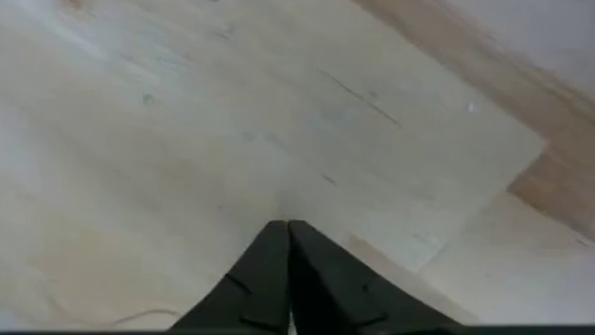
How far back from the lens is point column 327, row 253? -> Approx. 8.7 cm
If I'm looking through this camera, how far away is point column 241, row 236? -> Approx. 11.1 cm
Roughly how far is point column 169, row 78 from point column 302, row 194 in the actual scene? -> Approx. 4.2 cm
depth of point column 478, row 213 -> Approx. 10.3 cm
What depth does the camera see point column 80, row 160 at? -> Approx. 10.8 cm
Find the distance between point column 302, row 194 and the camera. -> Approx. 10.6 cm
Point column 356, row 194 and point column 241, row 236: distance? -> Approx. 3.2 cm
